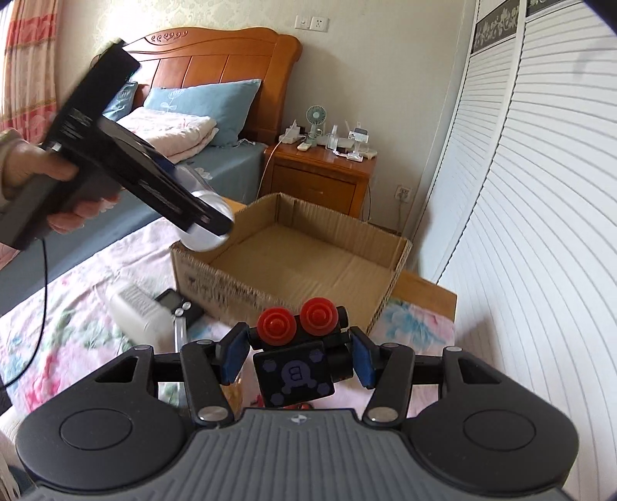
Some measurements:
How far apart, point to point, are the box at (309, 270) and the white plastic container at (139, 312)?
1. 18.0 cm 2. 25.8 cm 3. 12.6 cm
2. 25.8 cm
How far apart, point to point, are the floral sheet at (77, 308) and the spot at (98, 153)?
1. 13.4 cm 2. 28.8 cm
2. 28.8 cm
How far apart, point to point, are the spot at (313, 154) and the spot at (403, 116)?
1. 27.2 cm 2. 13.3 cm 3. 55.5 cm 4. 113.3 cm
3. 55.5 cm
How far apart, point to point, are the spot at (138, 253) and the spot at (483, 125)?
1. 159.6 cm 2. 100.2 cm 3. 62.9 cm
2. 100.2 cm
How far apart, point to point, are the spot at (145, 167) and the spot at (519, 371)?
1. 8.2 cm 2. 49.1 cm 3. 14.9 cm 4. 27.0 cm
2. 49.1 cm
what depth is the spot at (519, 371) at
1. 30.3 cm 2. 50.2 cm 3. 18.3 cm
1. 30.3 cm
